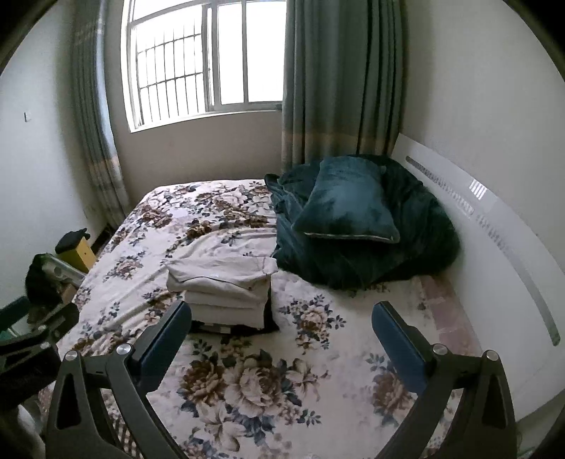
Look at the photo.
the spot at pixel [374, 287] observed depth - 31 in
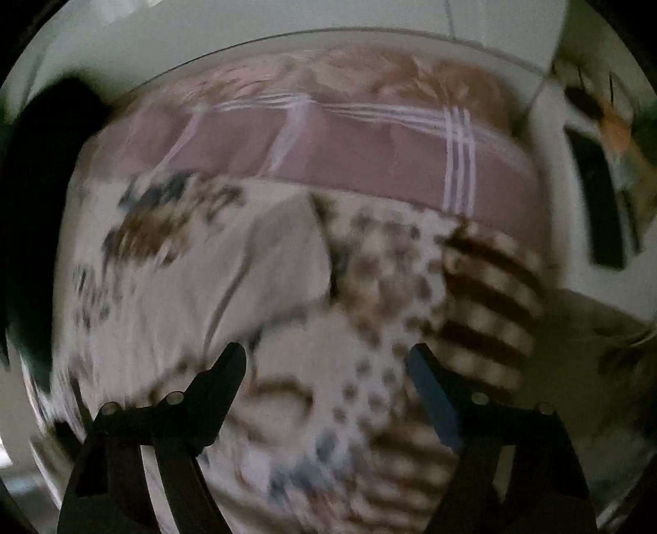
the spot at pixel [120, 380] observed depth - 10 in
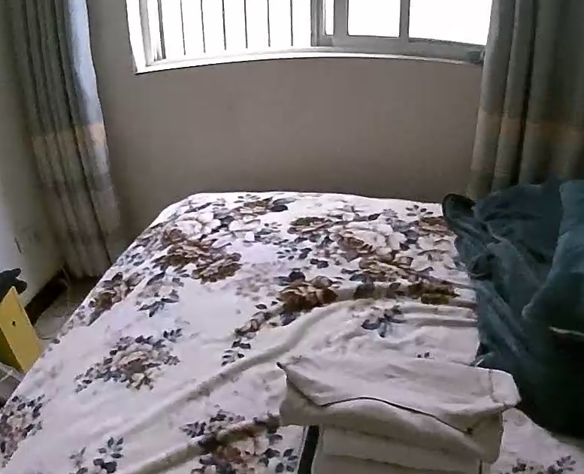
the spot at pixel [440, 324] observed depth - 38 in
